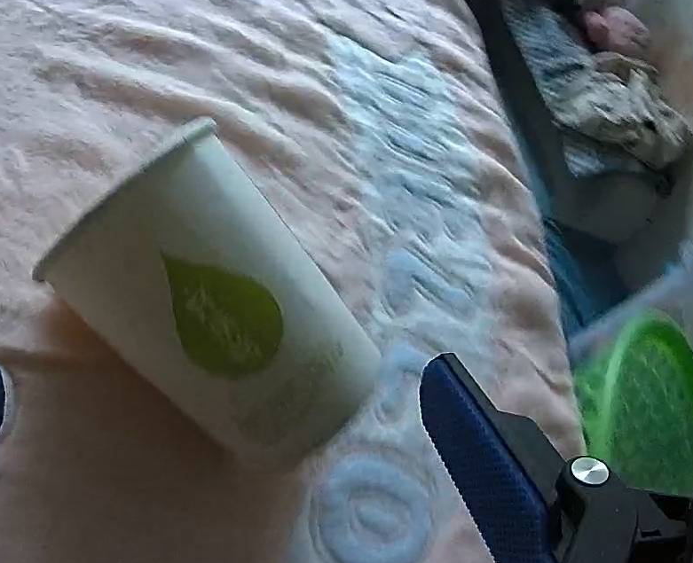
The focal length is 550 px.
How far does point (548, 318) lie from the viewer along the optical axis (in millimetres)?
298

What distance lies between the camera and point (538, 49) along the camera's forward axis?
1.037m

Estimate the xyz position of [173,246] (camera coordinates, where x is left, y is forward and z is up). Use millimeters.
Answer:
(38, 115, 7)

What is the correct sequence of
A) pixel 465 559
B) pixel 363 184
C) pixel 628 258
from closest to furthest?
pixel 465 559, pixel 363 184, pixel 628 258

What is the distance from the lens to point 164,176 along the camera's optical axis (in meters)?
0.113

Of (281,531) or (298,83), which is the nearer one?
(281,531)

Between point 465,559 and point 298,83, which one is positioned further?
point 298,83

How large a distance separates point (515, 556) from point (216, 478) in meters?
0.111

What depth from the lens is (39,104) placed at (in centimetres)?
17.5

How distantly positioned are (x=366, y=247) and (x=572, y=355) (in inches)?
27.38

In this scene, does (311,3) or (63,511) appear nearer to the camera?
(63,511)

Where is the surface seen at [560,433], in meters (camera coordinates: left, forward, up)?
(-0.115, 0.264, -0.080)

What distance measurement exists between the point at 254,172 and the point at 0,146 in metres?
0.103

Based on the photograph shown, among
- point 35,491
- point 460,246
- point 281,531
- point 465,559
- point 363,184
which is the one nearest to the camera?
point 35,491

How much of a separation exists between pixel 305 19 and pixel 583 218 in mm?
838

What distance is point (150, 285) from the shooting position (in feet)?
0.376

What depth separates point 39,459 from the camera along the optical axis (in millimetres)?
134

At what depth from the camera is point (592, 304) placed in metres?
0.937

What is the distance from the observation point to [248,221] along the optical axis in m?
0.128

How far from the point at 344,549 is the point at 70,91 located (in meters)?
0.203

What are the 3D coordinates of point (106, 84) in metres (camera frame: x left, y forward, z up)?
(0.096, 0.196, 0.080)

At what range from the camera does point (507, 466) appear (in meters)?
0.085

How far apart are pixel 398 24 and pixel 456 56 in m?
0.050
